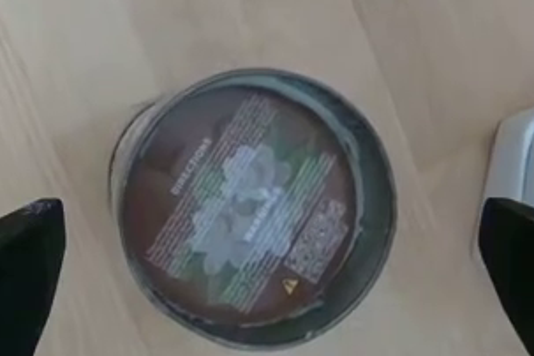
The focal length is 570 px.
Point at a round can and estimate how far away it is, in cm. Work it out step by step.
Location: (252, 191)
Edge pixels: (125, 253), (389, 165)
Size in the image = √((389 - 125)² + (253 - 165)²) = 278 px
Physical size ≈ 7.7 cm
Depth = focal length × physical size / size in the image = 570 × 7.7 / 278 = 15.8 cm
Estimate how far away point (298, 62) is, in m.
0.247
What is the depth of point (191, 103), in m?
0.155
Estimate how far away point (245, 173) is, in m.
0.160
